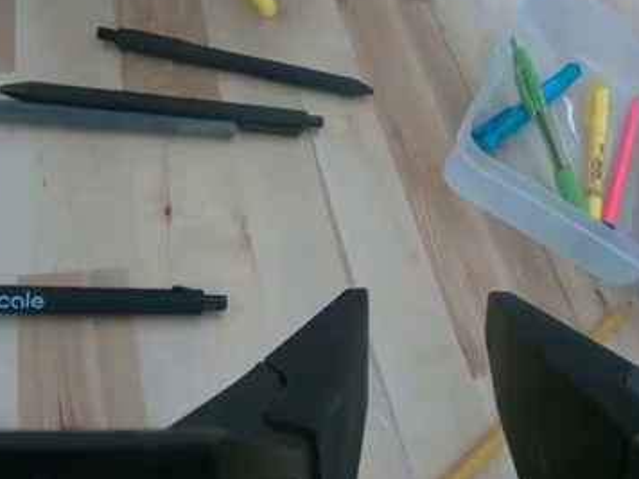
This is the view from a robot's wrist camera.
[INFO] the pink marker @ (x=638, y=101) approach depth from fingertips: 343 mm
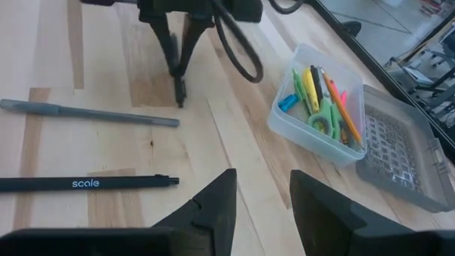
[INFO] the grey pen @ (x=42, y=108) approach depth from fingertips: 118 mm
